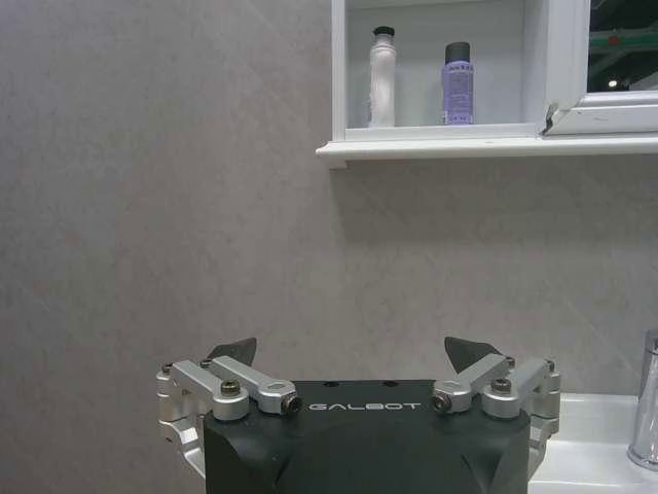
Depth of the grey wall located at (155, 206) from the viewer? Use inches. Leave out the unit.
27.6
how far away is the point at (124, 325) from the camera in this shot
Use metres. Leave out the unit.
0.729
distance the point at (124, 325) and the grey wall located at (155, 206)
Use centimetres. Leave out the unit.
22.5
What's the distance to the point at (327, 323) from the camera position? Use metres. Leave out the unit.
0.682
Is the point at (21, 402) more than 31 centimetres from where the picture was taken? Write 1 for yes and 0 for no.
1
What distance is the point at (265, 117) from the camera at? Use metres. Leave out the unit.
0.665
